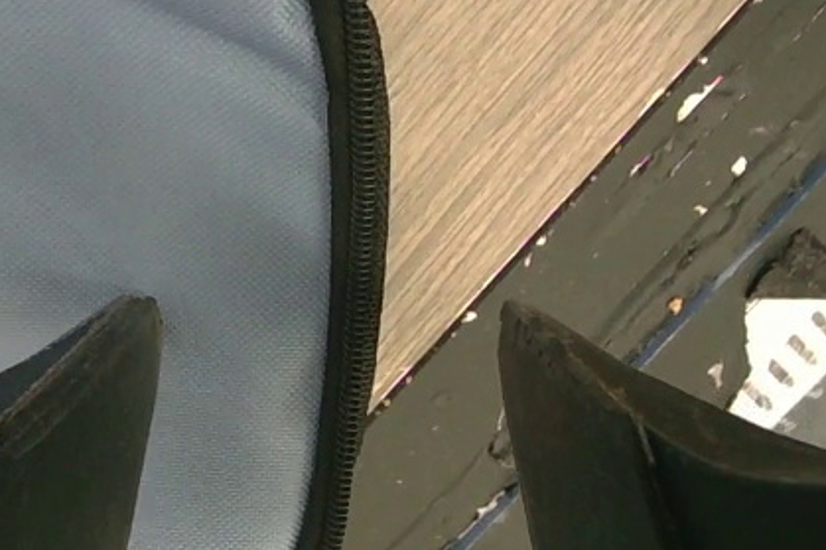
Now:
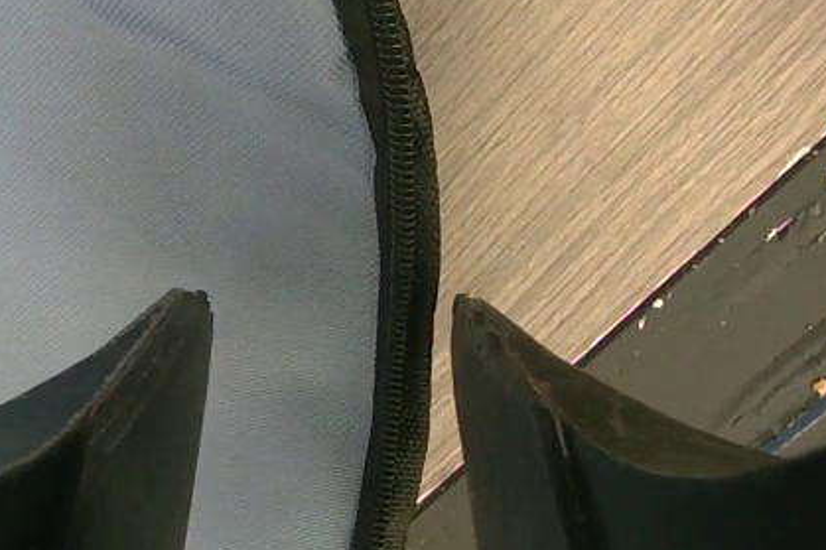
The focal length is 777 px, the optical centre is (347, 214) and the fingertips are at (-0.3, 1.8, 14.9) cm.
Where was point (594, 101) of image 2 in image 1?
[483, 49]
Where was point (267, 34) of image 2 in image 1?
out of view
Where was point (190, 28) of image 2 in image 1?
out of view
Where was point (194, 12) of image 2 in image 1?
out of view
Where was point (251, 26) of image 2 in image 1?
out of view
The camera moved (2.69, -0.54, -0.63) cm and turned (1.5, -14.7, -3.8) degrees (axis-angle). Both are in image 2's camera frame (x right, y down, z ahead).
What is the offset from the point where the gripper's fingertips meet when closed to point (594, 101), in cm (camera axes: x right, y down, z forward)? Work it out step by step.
In image 1: (483, 49)
Lens distortion: small
With the camera's turn undone = (483, 49) rotated by (-1.5, 14.7, 3.8) degrees = (713, 74)
Disparity in x = 713 − 594 = 119 px
Pixels from centre = 713 − 347 = 366 px
Depth = (focal length × move right − pixels from centre × move ahead) / disparity = (777 × 2.69 − 366 × (-0.63)) / 119 = (2090.13 − (-230.58)) / 119 = 2320.71 / 119 = 19.5 cm
Right of the camera = (x − centre x) × depth / focal length = (594 − 347) × 19.5 / 777 = 6.2 cm
Down from the camera = (y − centre y) × depth / focal length = (101 − 214) × 19.5 / 777 = -2.8 cm
From the fingertips = (right, down, depth) − fingertips = (6.2, -2.8, 19.5) − (-0.3, 1.8, 14.9) = (6.5, -4.6, 4.6) cm
Between the fingers? no
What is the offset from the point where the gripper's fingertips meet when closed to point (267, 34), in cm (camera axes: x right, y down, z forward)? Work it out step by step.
In image 1: out of view, so can't triangulate
Depth ≈ 13.2 cm
Right of the camera = (x − centre x) × depth / focal length = (267 − 347) × 13.2 / 777 = -1.4 cm
Down from the camera = (y − centre y) × depth / focal length = (34 − 214) × 13.2 / 777 = -3.1 cm
From the fingertips = (right, down, depth) − fingertips = (-1.4, -3.1, 13.2) − (-0.3, 1.8, 14.9) = (-1.1, -4.9, -1.7) cm
Between the fingers? no
